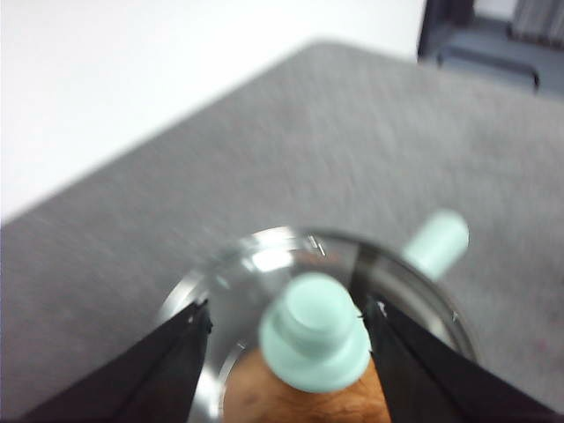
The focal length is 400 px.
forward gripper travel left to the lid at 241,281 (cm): 10.4
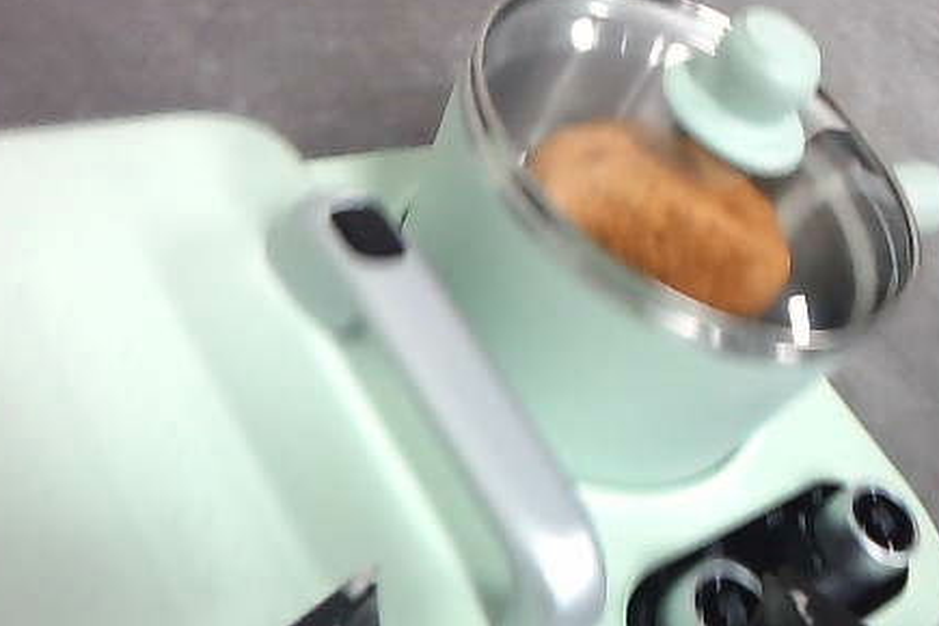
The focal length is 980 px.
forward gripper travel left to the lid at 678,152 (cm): 20.3
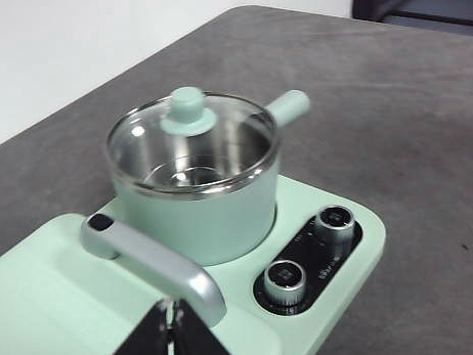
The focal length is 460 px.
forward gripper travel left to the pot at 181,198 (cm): 24.0
